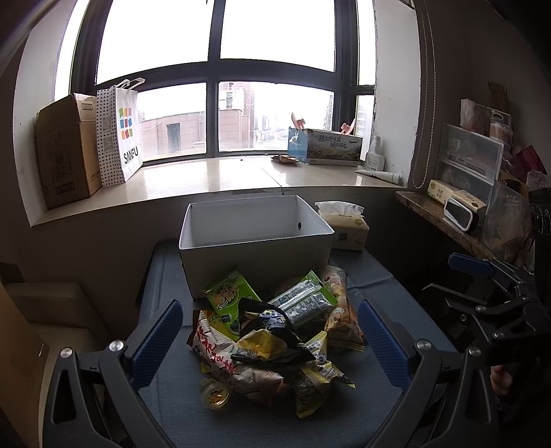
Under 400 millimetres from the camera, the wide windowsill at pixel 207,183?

No

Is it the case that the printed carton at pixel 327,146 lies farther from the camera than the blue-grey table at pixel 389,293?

Yes

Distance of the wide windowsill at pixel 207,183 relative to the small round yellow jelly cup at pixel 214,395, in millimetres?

~556 millimetres

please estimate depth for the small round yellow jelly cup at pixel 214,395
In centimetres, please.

~21.3 centimetres

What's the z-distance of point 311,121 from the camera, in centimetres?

~106.2 centimetres

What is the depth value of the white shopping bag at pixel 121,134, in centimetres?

~60.2 centimetres

